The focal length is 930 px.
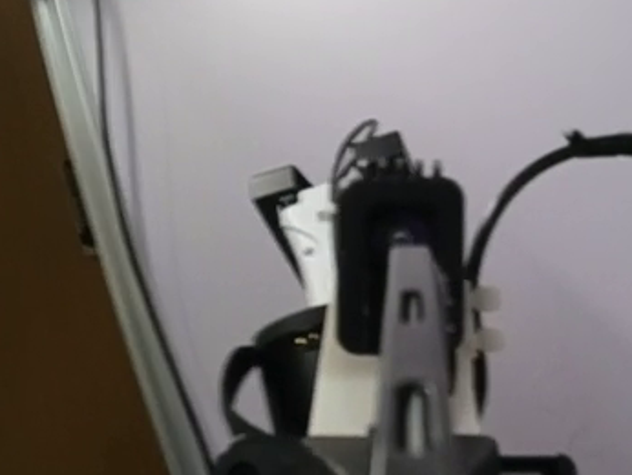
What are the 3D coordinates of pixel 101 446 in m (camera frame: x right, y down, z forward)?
(-0.349, 0.337, 1.482)

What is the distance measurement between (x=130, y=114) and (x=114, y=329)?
0.676 m

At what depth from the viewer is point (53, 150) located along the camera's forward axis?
1.495 metres

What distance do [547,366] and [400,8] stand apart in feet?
1.118

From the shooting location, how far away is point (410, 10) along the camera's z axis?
807 mm

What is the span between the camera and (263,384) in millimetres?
342

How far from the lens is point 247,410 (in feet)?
2.762

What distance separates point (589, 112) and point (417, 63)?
156 mm

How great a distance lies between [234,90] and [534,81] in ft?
0.882

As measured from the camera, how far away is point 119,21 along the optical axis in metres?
0.866

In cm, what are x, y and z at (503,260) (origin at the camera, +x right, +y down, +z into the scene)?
(16.3, 2.0, 79.9)

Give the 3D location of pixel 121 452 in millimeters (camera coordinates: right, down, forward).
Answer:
(-314, 343, 1473)

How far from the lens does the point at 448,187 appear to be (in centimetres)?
24.9

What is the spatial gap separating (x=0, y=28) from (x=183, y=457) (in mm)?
971

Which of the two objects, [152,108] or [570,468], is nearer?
[570,468]

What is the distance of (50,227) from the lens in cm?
149.6

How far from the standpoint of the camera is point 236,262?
0.846 metres

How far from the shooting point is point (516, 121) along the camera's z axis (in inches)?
31.10

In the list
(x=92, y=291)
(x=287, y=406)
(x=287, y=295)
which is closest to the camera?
(x=287, y=406)

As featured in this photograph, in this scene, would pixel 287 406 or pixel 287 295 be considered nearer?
pixel 287 406

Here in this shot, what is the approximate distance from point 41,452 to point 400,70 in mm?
1014

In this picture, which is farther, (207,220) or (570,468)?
(207,220)

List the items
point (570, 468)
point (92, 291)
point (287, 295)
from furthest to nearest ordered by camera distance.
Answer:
point (92, 291), point (287, 295), point (570, 468)
